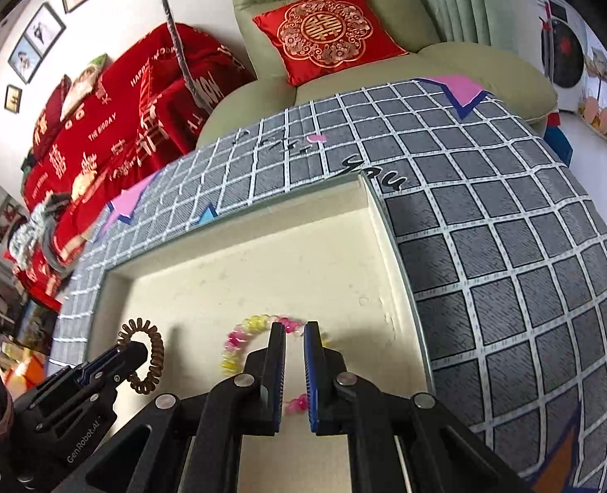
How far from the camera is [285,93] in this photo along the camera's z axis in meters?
0.661

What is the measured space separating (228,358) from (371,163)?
0.649 feet

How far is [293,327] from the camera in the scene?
0.155 metres

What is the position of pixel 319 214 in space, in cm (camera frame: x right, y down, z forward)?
(1.2, -2.4, 19.2)

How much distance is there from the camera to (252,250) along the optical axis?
0.670ft

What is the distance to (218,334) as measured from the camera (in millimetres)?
171

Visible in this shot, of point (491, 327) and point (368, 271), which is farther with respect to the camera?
point (368, 271)

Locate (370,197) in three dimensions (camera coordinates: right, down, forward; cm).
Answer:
(4.4, -3.2, 16.1)

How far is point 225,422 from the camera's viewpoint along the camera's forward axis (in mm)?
51

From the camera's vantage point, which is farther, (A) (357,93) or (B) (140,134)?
(B) (140,134)

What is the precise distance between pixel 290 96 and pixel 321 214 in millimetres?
618

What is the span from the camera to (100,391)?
0.318 ft

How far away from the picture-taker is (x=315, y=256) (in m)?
0.181

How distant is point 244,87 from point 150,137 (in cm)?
34.5

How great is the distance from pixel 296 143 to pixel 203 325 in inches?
8.43

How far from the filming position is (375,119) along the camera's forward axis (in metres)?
0.258

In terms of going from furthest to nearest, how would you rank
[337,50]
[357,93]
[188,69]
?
[337,50] > [188,69] > [357,93]

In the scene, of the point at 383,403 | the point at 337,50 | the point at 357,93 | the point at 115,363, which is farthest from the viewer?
the point at 337,50

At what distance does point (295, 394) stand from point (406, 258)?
11.0 centimetres

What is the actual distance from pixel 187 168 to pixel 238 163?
114mm

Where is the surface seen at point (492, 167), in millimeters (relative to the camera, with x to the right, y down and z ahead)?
(169, -74, 174)

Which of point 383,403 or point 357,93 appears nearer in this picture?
point 383,403

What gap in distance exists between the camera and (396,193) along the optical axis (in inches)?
7.50
